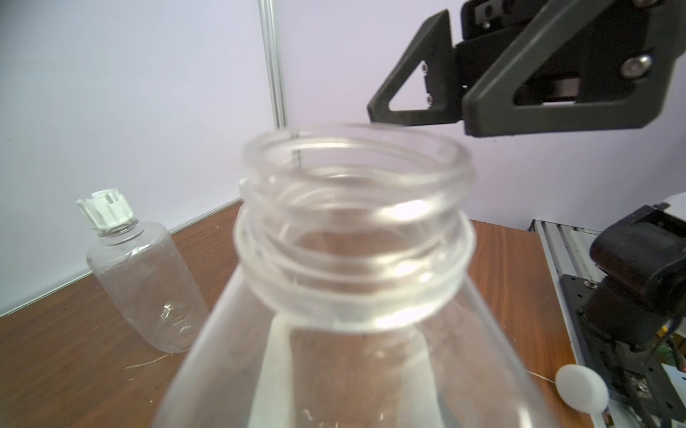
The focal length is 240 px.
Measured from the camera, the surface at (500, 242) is 483 mm away.
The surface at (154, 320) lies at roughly 268 mm from the camera.
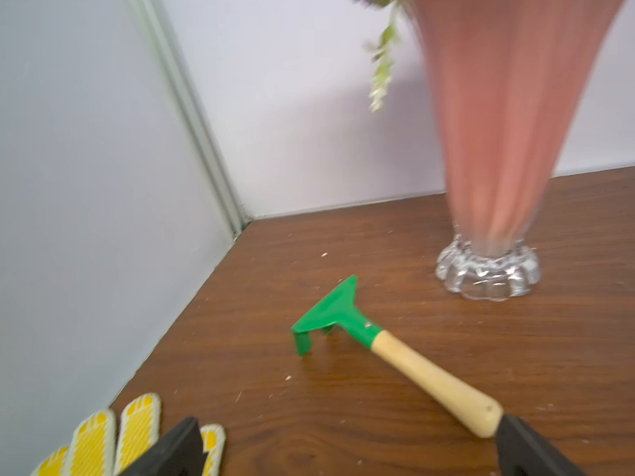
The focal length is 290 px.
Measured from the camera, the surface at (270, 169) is 547 mm away.
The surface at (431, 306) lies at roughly 265 mm from the camera.
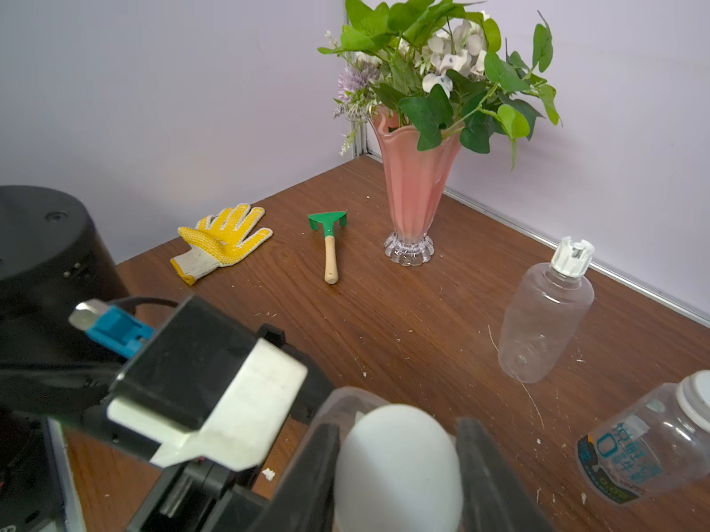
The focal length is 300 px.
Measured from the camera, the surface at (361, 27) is 326 mm away.
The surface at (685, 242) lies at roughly 393 mm from the camera.
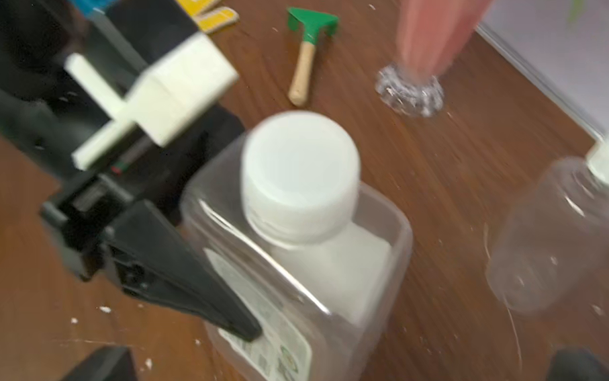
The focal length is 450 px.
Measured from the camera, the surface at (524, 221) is 390 mm away.
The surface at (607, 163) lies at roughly 335 mm from the camera.
